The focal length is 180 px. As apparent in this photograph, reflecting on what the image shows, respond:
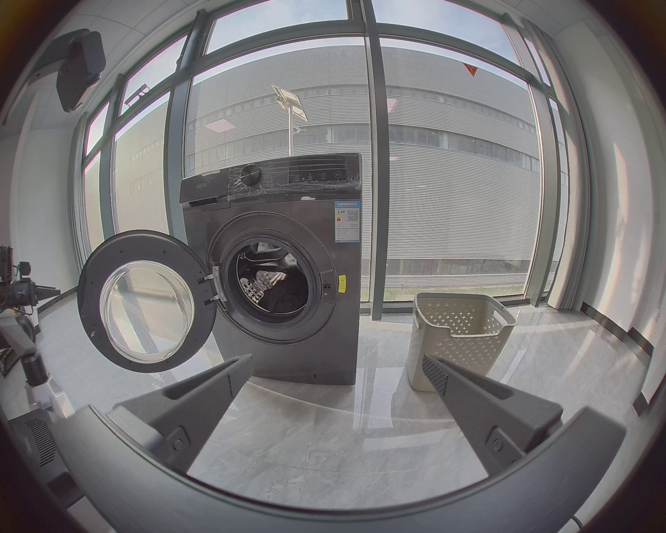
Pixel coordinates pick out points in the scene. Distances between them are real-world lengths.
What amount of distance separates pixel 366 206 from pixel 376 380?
0.908 metres

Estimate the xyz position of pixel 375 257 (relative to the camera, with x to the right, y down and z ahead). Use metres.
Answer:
(0.237, -0.048, 1.003)

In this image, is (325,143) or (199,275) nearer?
(199,275)

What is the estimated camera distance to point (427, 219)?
38.85 inches

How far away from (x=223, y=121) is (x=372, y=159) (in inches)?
41.52

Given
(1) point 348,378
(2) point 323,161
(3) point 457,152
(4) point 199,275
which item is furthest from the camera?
(3) point 457,152

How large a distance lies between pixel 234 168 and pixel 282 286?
449 mm

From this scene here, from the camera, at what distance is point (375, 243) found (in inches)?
39.02

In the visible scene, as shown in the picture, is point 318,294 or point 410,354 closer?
point 318,294

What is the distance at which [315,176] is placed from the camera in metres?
0.421

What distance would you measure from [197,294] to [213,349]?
1.839 ft

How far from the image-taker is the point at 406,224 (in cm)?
100.7

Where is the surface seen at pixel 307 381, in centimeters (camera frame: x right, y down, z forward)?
(-10.5, 47.0, 65.5)

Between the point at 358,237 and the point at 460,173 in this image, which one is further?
the point at 460,173

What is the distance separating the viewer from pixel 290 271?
2.291ft

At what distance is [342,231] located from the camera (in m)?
0.466

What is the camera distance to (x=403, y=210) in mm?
981

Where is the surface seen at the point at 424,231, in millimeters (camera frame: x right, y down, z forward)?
(546, -211, 1013)

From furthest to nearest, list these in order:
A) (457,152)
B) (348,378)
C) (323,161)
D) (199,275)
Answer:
1. (457,152)
2. (348,378)
3. (199,275)
4. (323,161)

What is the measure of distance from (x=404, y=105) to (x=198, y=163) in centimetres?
140.9

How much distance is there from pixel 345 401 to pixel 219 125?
1739mm

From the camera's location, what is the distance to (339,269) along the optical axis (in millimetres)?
498

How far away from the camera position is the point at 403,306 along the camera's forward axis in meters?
1.164
